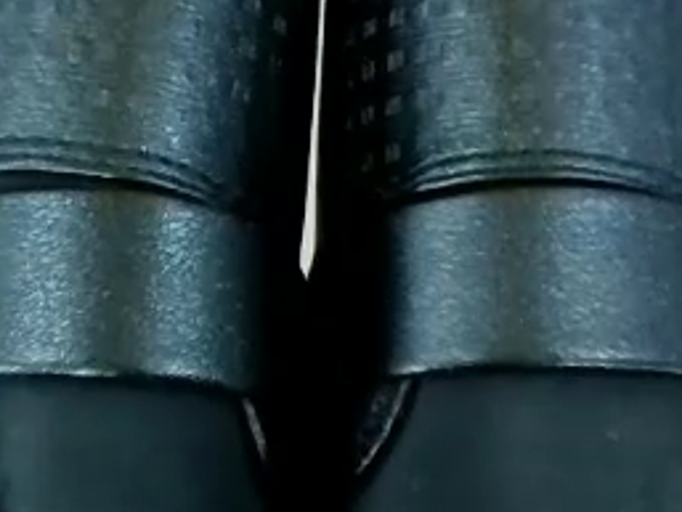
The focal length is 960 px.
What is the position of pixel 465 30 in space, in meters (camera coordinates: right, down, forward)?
(0.015, -0.026, 0.111)

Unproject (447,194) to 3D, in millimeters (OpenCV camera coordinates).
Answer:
(12, -7, 108)

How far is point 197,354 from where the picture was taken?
0.323ft

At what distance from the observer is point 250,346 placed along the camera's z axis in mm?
103

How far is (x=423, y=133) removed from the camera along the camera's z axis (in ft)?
0.37

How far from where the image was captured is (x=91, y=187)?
0.326 ft

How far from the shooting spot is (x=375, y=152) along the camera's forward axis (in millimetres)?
115

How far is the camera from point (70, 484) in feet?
0.30

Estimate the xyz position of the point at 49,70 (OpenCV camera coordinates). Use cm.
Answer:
(-3.2, -2.0, 10.1)

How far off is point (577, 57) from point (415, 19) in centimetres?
2.0

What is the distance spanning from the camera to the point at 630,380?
0.327 feet

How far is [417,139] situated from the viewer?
0.367 ft

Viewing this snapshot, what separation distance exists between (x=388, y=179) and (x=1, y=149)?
0.04 m

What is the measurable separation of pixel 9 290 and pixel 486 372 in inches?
1.98

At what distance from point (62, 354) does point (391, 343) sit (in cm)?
3.6

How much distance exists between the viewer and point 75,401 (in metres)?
0.09

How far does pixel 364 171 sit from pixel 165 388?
0.122 ft
